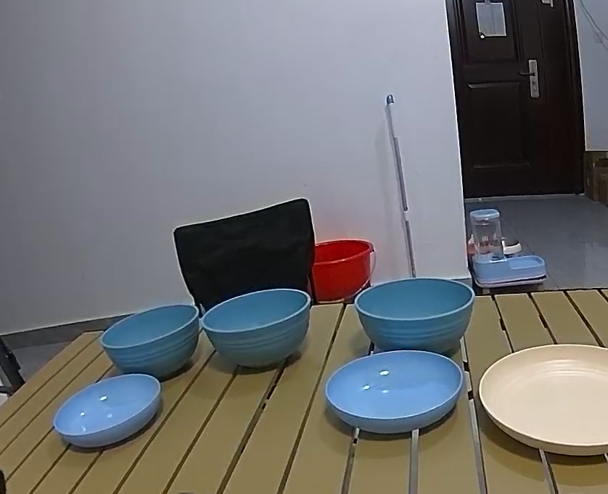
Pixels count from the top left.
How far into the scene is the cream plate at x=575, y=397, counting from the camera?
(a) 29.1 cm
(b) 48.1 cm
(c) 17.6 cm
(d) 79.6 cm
(b)
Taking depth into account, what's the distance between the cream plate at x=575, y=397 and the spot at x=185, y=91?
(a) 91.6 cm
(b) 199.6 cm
(b)
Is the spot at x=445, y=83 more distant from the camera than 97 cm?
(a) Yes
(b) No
(a)
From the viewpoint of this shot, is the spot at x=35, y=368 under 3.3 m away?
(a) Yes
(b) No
(a)
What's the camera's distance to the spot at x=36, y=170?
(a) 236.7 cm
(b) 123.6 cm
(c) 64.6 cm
(a)
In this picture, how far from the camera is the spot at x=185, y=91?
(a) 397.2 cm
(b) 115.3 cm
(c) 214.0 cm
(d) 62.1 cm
(c)
